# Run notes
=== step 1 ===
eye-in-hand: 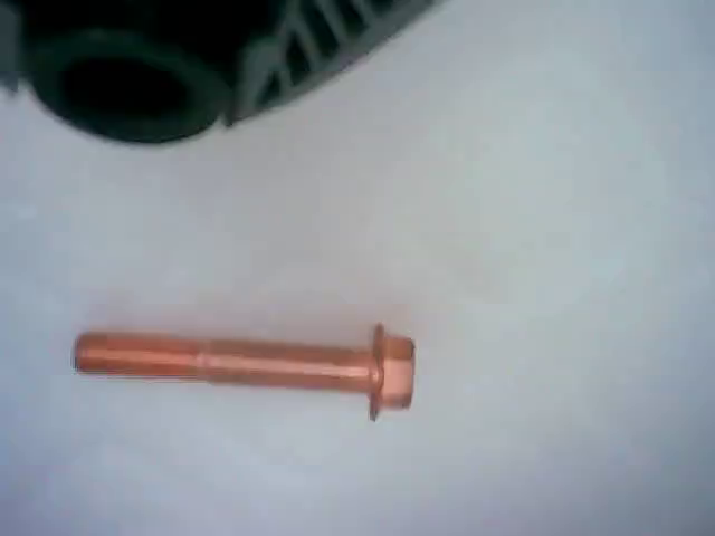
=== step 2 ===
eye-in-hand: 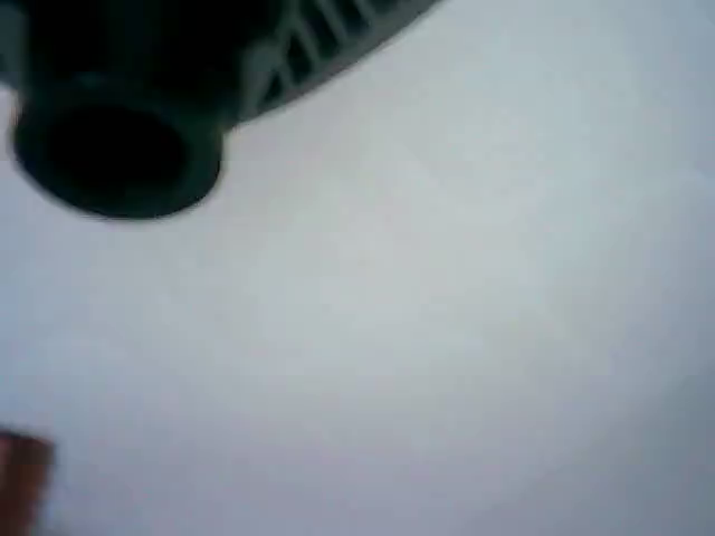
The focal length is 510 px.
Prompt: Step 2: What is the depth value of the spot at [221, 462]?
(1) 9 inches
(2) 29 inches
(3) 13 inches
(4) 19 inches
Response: 1

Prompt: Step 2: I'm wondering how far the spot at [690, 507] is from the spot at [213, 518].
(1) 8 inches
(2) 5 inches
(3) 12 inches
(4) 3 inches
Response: 1

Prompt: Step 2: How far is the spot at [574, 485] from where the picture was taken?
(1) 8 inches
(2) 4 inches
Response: 1

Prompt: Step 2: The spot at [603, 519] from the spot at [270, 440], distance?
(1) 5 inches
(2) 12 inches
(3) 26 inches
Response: 1

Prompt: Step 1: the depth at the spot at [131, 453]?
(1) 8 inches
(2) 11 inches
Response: 1

